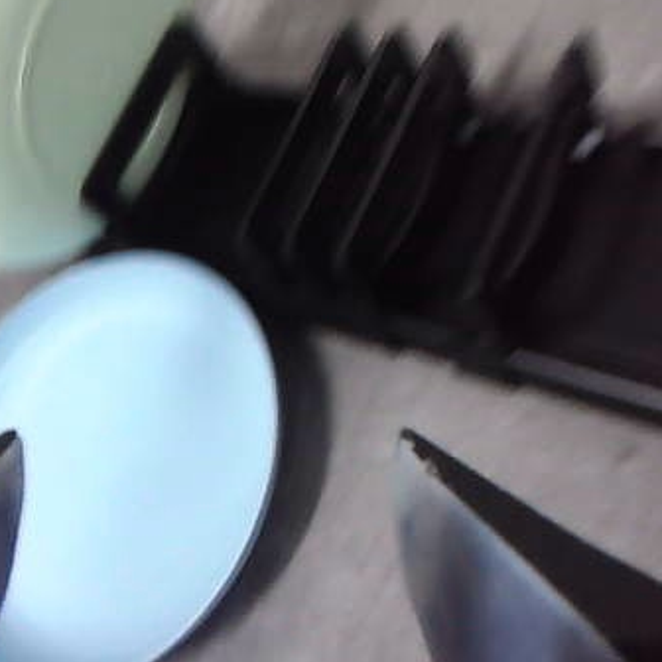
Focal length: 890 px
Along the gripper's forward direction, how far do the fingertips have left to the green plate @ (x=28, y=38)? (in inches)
9.5 inches
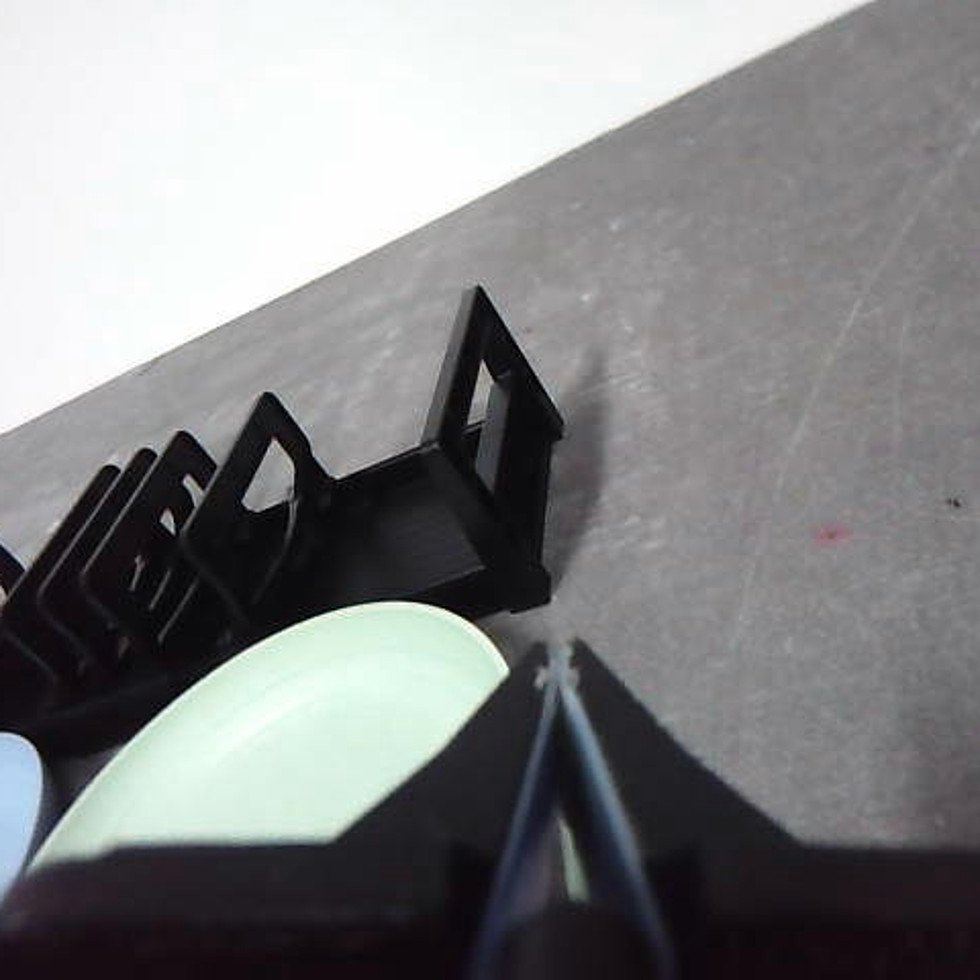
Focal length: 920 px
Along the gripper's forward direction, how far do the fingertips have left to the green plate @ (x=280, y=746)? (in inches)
6.6 inches
